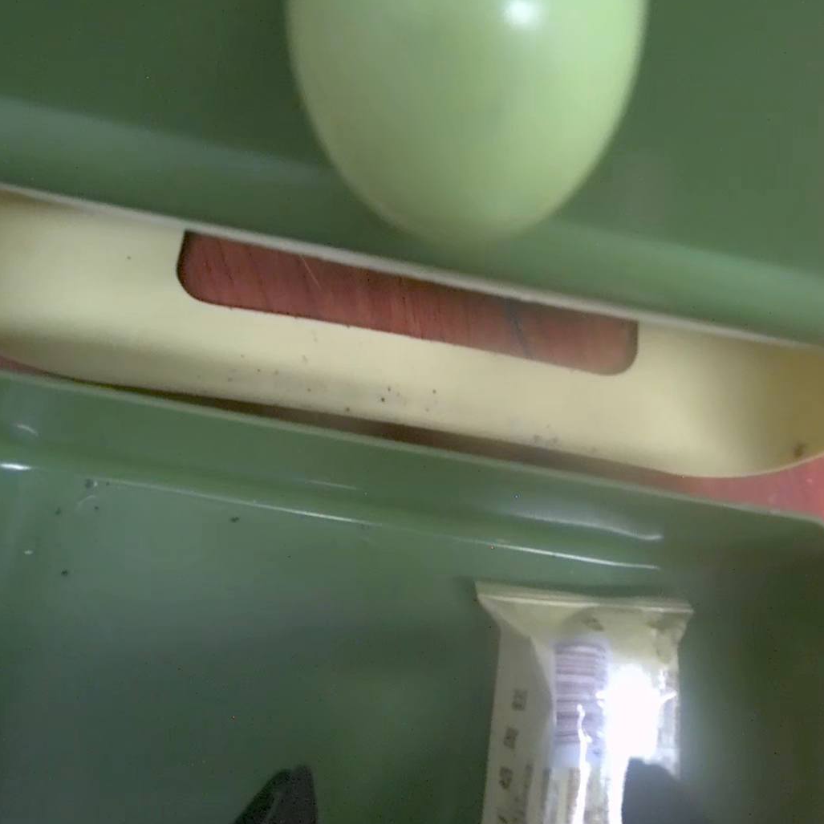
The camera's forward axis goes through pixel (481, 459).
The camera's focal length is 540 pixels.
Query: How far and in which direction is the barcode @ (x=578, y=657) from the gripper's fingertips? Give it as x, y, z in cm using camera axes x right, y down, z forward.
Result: 2.3, -1.1, 2.8
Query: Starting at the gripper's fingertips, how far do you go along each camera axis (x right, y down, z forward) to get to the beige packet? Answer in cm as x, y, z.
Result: 2.4, 0.0, 2.4
